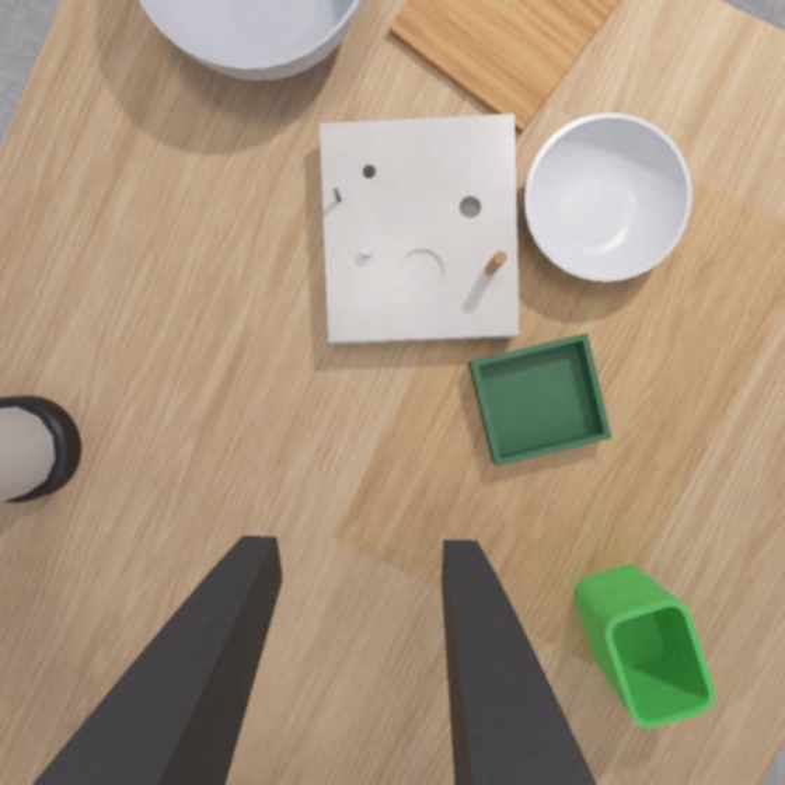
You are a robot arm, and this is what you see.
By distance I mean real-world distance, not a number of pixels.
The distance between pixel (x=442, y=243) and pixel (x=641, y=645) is 14.9 inches.
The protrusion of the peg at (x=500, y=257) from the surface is 1.4 inches.
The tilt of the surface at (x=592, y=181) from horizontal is 0 degrees.
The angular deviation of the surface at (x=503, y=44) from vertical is 90 degrees.
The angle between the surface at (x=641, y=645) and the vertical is 90 degrees.
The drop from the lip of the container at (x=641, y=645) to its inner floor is 2.2 inches.
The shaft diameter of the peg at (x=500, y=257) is 0.4 inches.
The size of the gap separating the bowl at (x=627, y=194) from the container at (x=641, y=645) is 9.3 inches.
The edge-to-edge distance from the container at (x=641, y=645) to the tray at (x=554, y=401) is 4.5 inches.
